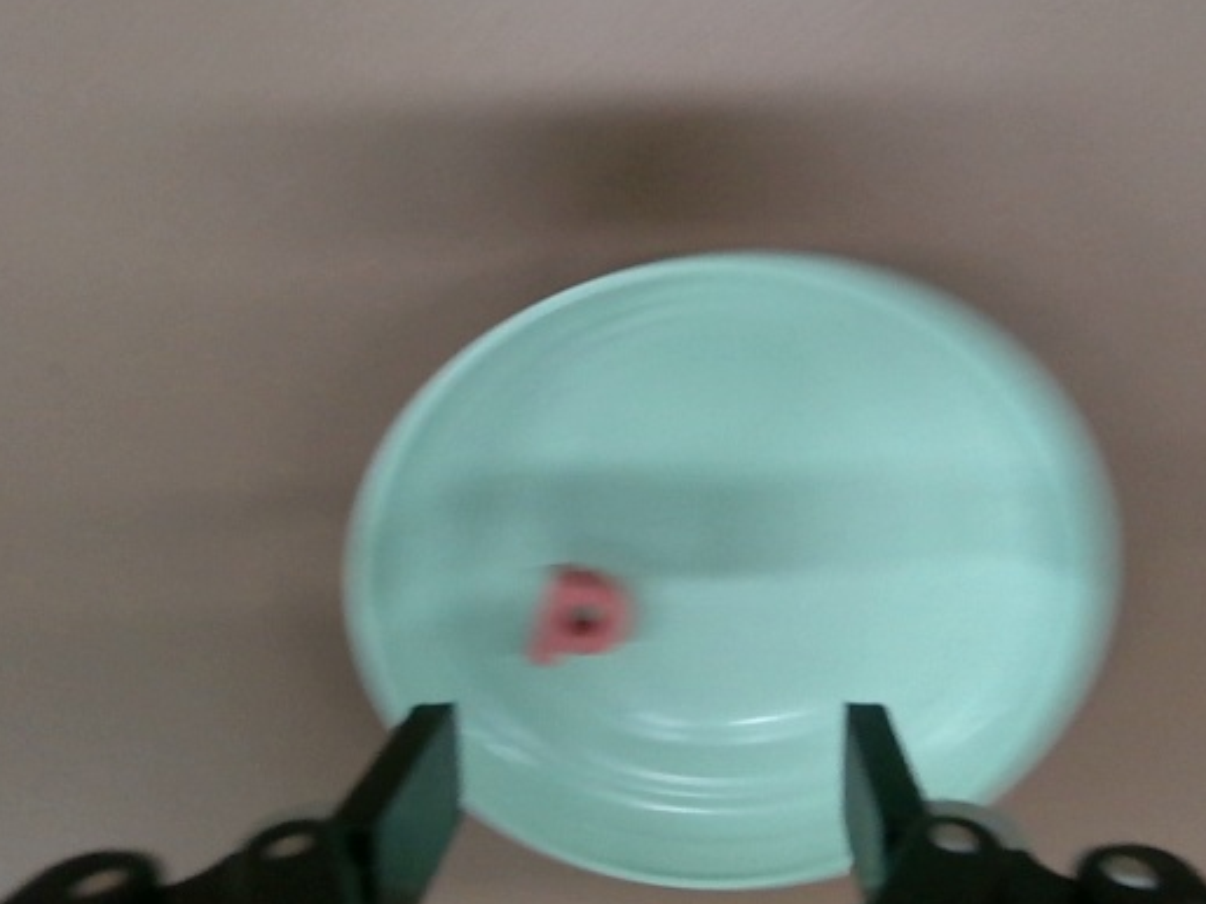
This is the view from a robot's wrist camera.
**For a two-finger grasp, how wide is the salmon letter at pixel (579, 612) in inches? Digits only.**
1.0

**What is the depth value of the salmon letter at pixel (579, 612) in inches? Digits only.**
10.2

